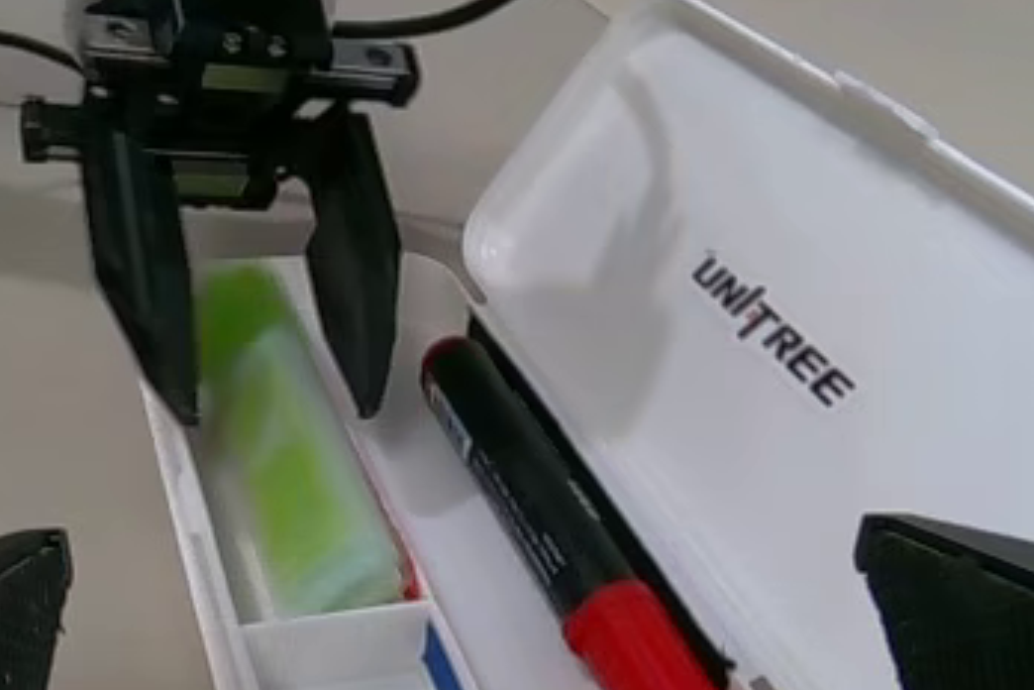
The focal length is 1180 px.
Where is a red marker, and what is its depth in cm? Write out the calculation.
Position in the image: (619, 626)
Edges: (535, 574), (604, 527)
Span in pixels = sqrt((604 - 535)^2 + (574 - 527)^2) = 83 px
Actual span ≈ 1.6 cm
Depth = focal length * actual span / span in pixels = 1180 * 1.6 / 83 = 22.7 cm
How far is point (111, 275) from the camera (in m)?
0.247
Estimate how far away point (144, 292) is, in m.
0.241
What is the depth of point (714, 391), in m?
0.242
